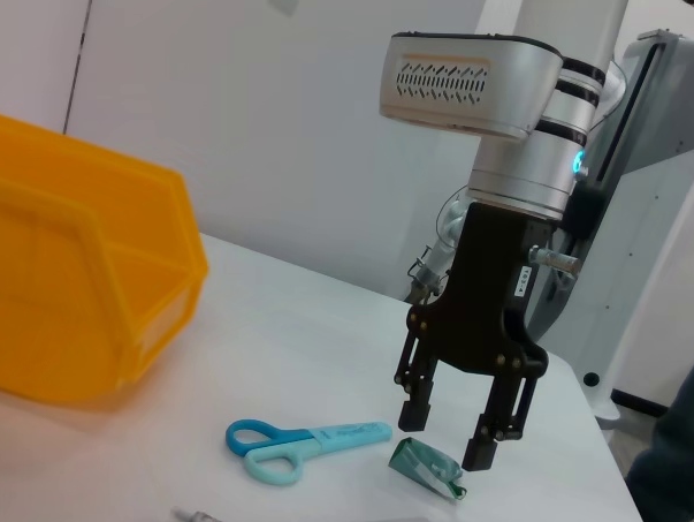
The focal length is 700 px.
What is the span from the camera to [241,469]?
0.385 meters

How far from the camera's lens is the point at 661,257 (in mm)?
1875

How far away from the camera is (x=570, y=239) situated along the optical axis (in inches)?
77.68

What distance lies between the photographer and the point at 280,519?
35.6 centimetres

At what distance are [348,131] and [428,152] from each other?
0.299 feet

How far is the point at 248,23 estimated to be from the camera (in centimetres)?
74.7

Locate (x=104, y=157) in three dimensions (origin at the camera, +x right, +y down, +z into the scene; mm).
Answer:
(-160, -68, 467)

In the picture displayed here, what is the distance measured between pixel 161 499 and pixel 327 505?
88 millimetres

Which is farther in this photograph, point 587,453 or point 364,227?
point 364,227

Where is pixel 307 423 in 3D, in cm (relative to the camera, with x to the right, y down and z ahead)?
(-2.5, 10.5, 45.3)

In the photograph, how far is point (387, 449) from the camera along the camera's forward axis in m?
0.452

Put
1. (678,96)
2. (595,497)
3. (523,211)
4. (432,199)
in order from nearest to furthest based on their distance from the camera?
(523,211) → (595,497) → (678,96) → (432,199)

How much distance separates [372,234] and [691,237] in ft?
6.948

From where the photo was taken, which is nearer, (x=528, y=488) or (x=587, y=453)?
(x=528, y=488)

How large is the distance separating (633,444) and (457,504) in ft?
7.500

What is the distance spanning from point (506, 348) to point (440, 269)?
1594 millimetres

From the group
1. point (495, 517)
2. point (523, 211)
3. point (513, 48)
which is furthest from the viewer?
point (495, 517)

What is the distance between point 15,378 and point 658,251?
1.796 m

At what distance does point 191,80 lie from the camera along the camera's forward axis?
0.767 meters

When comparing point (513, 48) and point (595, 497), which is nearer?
point (513, 48)

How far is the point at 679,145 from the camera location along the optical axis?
182.7 cm

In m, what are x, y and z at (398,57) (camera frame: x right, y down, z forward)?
(0.026, -0.101, 0.349)

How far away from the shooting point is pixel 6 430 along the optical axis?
35.7cm
